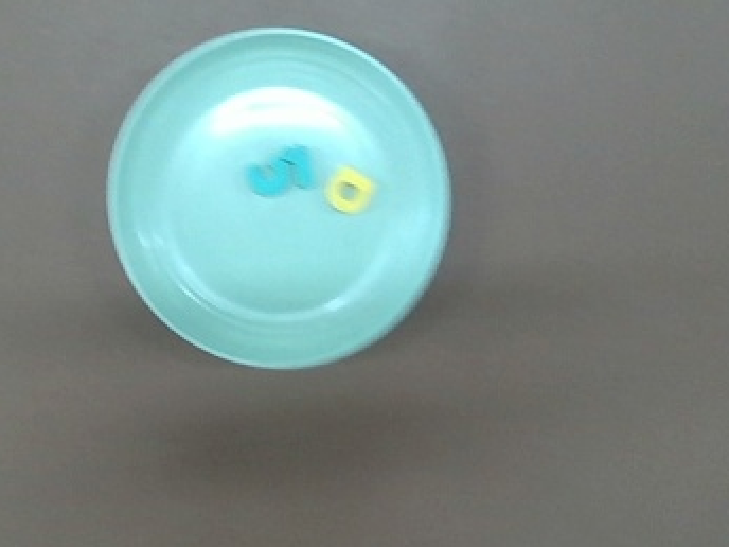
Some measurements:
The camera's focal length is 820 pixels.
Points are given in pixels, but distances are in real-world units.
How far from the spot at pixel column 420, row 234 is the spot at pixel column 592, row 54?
0.146 m
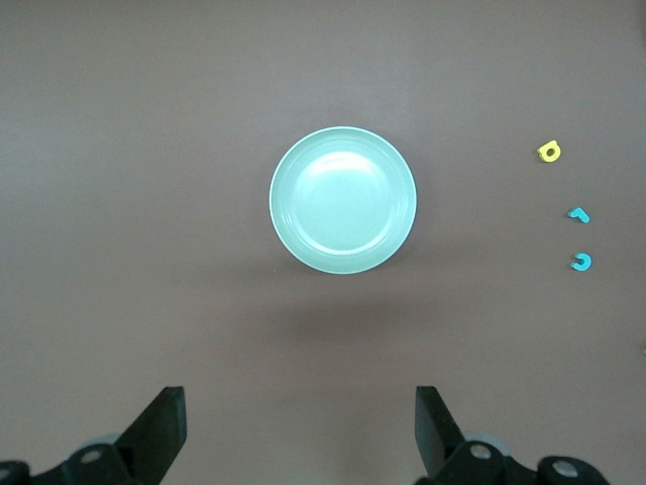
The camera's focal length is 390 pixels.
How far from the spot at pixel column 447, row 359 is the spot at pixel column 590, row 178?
0.322 m
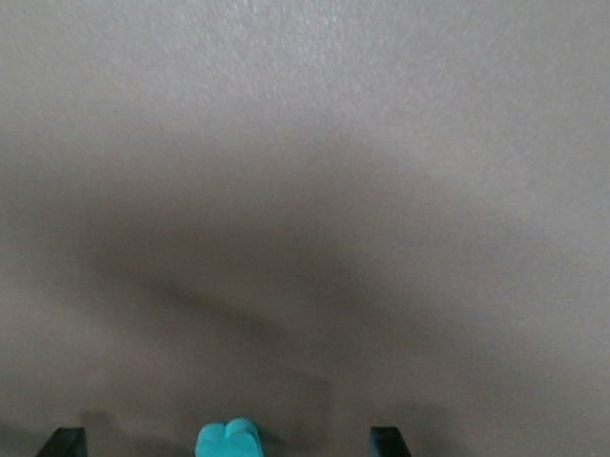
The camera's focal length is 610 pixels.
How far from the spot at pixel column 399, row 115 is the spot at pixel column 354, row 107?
0.012 m
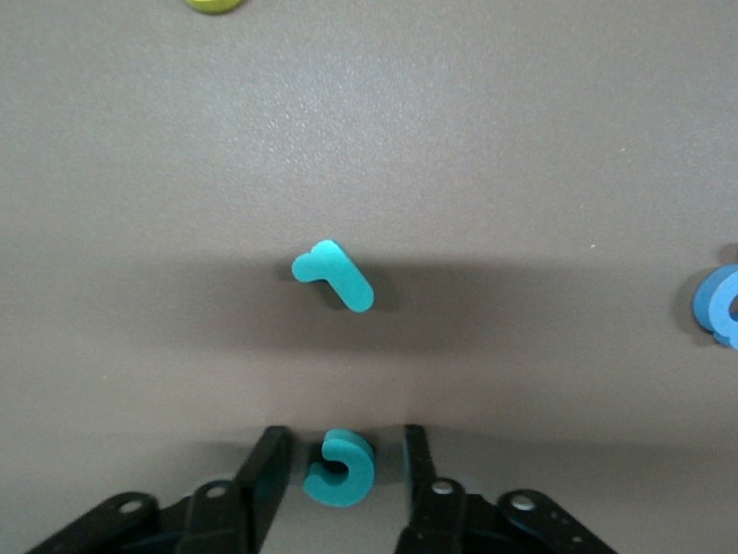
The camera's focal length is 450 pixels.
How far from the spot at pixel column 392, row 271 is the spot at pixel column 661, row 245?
0.089 m
